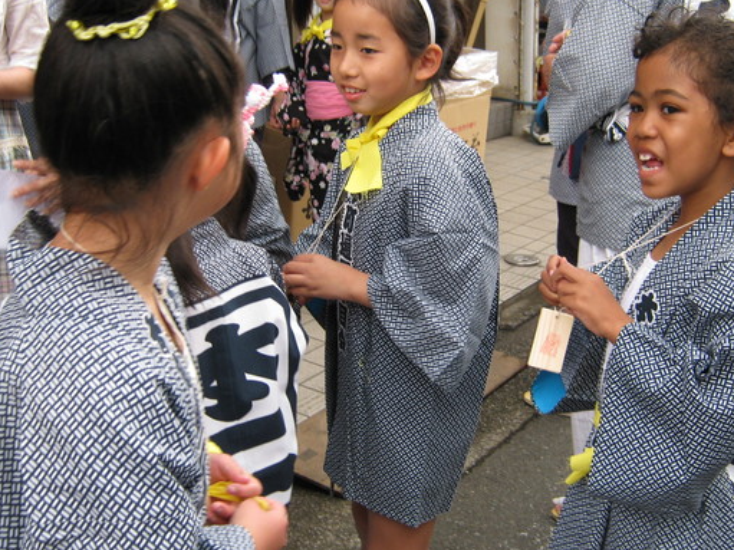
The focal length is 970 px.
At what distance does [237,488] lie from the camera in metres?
1.37

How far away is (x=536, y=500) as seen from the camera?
3353 millimetres

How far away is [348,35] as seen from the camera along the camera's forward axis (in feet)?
7.05

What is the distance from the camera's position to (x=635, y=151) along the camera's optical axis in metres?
1.96

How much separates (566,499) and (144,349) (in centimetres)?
127

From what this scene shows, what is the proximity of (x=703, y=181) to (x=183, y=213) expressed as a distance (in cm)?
115

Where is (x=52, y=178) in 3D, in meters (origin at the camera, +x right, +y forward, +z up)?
(-0.40, 1.23, 0.12)

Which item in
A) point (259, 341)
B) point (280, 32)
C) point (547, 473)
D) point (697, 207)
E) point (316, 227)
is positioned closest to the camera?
point (259, 341)

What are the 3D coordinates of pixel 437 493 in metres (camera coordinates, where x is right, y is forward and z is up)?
(0.16, 2.21, -0.49)

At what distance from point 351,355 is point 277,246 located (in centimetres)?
30

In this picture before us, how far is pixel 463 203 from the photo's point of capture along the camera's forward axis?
2.12 m

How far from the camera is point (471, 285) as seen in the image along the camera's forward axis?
7.01 ft

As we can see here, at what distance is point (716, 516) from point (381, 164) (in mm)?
998

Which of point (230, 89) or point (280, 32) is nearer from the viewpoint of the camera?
point (230, 89)

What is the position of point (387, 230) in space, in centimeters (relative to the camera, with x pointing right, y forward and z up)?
(4, 217, 10)

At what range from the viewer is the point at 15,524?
1.13 meters

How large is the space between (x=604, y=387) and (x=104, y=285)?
1132 millimetres

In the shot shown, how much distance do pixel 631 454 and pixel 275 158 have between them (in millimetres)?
3481

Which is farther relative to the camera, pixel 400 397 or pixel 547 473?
pixel 547 473

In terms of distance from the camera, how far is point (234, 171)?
1.28 m

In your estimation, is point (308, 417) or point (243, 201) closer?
point (243, 201)

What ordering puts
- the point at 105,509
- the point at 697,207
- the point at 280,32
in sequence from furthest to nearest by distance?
the point at 280,32 > the point at 697,207 > the point at 105,509

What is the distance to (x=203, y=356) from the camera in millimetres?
1573
